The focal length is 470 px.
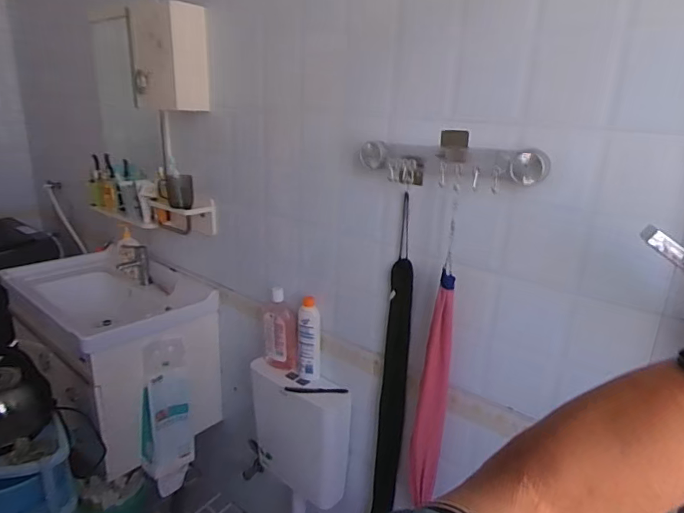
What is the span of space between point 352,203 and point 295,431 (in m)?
0.720

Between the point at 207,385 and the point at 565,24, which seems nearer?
the point at 565,24

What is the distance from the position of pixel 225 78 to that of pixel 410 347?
0.941 m

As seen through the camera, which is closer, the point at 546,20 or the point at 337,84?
the point at 546,20

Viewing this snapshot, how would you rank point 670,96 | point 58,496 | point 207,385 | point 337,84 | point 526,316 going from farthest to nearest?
point 207,385, point 58,496, point 337,84, point 526,316, point 670,96

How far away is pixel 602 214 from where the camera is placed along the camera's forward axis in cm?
81.4

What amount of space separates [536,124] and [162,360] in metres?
1.324

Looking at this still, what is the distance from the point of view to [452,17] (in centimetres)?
91.2

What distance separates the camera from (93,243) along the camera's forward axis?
2.500 meters

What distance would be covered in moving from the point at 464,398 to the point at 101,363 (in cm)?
105.2

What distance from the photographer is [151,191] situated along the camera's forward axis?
162.3 cm

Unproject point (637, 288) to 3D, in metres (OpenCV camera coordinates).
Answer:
(0.504, 0.054, 0.787)

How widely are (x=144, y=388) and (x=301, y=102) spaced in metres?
1.013

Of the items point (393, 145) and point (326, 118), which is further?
point (326, 118)

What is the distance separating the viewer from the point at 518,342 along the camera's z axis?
939mm

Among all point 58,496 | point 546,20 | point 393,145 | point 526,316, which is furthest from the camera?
point 58,496

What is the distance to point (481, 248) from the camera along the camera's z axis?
0.947 meters

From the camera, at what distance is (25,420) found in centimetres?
129.4

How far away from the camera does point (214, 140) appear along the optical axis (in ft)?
4.878

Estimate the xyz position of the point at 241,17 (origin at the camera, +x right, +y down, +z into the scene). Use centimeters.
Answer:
(-28.0, -66.7, 131.2)

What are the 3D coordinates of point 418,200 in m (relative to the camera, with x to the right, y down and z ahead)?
(0.170, -0.125, 1.039)

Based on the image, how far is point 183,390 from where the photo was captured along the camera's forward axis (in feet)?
5.172

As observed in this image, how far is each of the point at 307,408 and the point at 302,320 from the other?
0.266 meters
